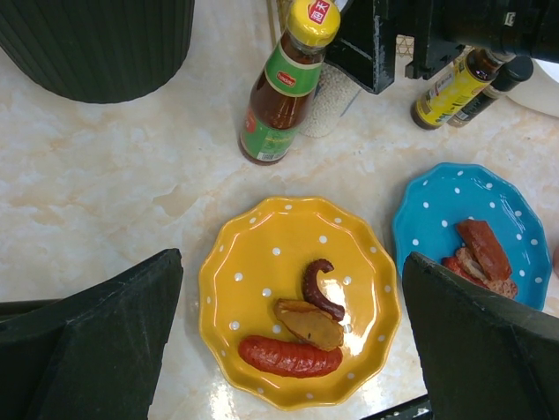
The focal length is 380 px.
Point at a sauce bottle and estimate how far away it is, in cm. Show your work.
Pixel: (286, 84)
Edge pixels: (263, 68), (313, 91)
Apparent size = sqrt((313 - 263)^2 + (91 - 68)^2) = 55 px
True size ≈ 4.1 cm
Distance = focal length * true size / apparent size = 380 * 4.1 / 55 = 28.3 cm
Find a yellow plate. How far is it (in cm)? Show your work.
Pixel: (294, 231)
Edge pixels: (207, 256), (389, 348)
Apparent size = sqrt((389 - 207)^2 + (348 - 256)^2) = 204 px
True size ≈ 19.2 cm
Distance = focal length * true size / apparent size = 380 * 19.2 / 204 = 35.8 cm
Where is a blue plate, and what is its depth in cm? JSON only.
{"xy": [459, 191], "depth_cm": 44.5}
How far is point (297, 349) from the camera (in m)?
0.330
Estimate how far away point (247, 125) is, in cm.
35.2
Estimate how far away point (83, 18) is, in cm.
26.6
